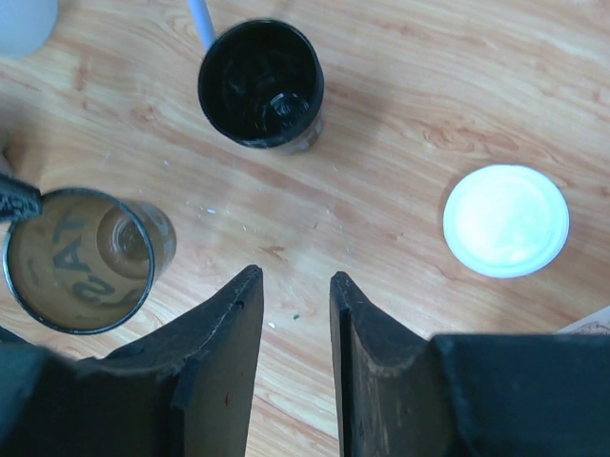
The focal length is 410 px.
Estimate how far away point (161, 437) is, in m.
0.060
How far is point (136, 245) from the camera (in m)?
0.308
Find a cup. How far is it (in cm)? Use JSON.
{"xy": [89, 252], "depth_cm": 28.3}
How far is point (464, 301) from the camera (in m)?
0.361
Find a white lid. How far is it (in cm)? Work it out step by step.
Location: (504, 208)
Opposite edges: (506, 165), (506, 277)
Size in the image = 277 - 165 = 112 px
Real size: about 9.2 cm
Distance = focal length * real size / size in the image = 410 * 9.2 / 112 = 33.7 cm
